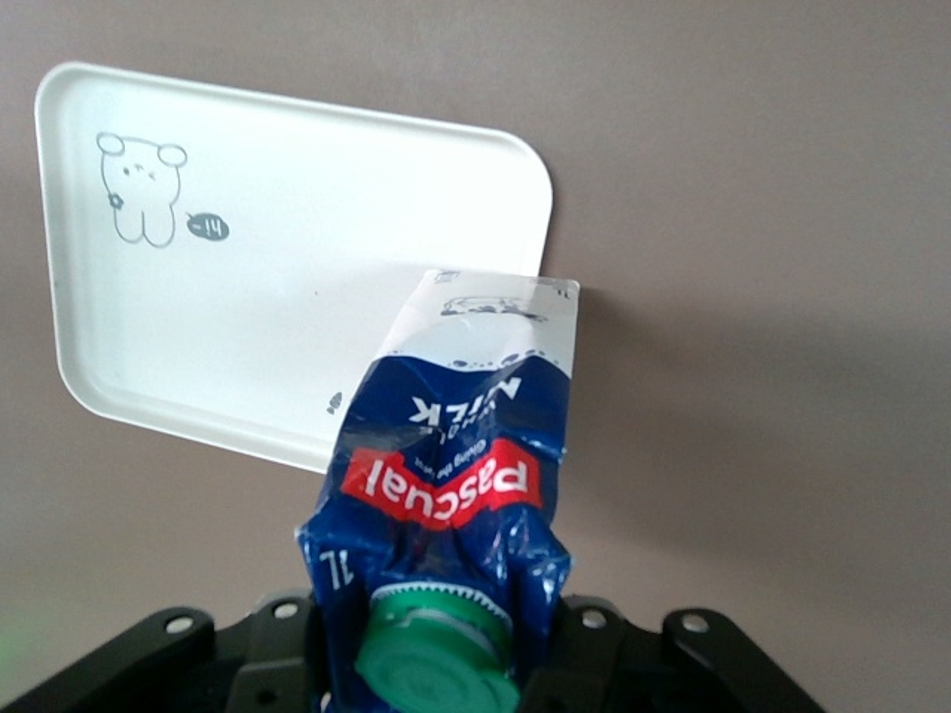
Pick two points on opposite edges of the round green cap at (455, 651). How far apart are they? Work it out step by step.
Physical size: about 2.8 cm
Edges: (360, 651), (510, 651)
Apparent size = 510 - 360 = 150 px
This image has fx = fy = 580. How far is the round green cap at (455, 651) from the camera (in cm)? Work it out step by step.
Distance = focal length * physical size / apparent size = 580 * 2.8 / 150 = 10.8 cm
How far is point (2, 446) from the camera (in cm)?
43.3
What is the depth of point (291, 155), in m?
0.323
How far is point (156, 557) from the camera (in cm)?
43.7
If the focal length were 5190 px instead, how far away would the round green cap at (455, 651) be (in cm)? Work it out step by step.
Distance = focal length * physical size / apparent size = 5190 * 2.8 / 150 = 96.9 cm
